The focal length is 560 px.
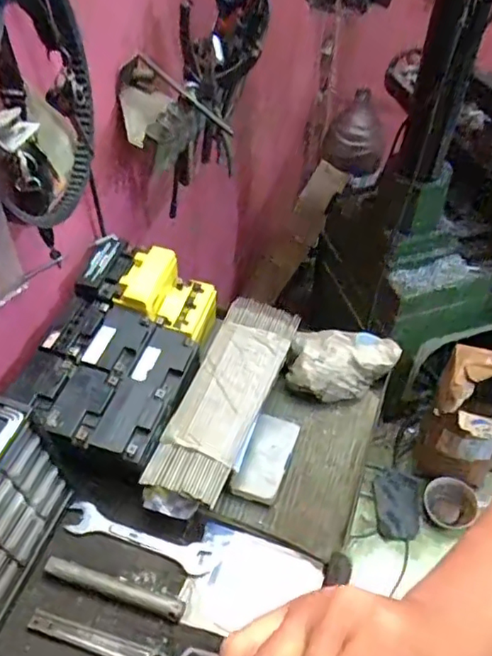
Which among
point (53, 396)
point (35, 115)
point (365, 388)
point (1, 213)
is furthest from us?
point (365, 388)

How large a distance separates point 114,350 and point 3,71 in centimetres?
36.7

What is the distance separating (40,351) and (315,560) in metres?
0.470

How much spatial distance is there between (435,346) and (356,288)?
25.9 cm

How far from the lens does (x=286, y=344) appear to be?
846 mm

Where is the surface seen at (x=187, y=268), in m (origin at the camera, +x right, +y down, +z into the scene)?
(-0.174, -0.176, 1.707)

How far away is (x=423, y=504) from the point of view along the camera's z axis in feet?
4.837

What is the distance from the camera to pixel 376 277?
1.431m

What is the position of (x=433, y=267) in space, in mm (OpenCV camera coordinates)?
(447, -142, 1324)

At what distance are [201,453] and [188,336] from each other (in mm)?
202

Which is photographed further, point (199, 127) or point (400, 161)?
point (400, 161)

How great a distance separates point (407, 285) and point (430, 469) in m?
0.608

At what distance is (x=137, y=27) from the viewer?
3.047 ft

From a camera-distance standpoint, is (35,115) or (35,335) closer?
(35,115)

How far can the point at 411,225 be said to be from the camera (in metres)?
1.321

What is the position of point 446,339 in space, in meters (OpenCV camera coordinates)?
(0.524, 0.031, 1.439)

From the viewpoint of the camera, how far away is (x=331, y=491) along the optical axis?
77.1cm

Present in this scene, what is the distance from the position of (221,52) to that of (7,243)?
18.84 inches

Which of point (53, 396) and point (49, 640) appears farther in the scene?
point (53, 396)

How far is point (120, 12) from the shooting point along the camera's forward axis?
2.950ft

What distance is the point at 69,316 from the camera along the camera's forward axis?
0.858 metres

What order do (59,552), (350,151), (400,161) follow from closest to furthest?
1. (59,552)
2. (400,161)
3. (350,151)

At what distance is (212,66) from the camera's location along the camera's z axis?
0.870 metres
